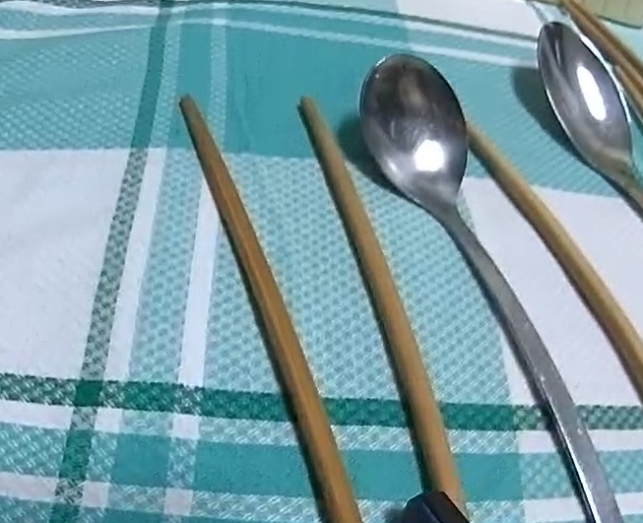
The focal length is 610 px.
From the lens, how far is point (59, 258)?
139mm

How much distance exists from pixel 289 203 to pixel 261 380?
54 mm

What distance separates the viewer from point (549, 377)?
0.141m

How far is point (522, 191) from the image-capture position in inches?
7.05

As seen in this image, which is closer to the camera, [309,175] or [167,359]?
[167,359]

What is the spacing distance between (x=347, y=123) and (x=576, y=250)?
79 millimetres

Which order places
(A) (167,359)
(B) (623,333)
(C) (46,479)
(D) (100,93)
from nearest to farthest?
1. (C) (46,479)
2. (A) (167,359)
3. (B) (623,333)
4. (D) (100,93)

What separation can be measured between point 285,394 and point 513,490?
56 millimetres

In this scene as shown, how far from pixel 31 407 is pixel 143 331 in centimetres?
3.0

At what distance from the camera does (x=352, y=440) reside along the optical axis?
0.405 feet

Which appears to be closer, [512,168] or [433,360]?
[433,360]

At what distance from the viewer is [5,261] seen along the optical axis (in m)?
0.135

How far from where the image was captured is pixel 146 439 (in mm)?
115

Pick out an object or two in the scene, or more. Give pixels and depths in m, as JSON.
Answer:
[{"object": "chopstick", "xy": [303, 420], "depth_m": 0.123}, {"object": "narrower spoon", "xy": [589, 95], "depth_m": 0.200}, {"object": "round spoon", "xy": [418, 145], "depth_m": 0.167}]

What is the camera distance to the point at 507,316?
14.9 centimetres

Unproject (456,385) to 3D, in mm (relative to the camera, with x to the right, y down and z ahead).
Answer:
(32, 27, 137)

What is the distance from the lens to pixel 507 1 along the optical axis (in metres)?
0.276

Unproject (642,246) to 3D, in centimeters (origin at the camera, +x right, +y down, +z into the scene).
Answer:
(10.7, -0.7, 18.0)
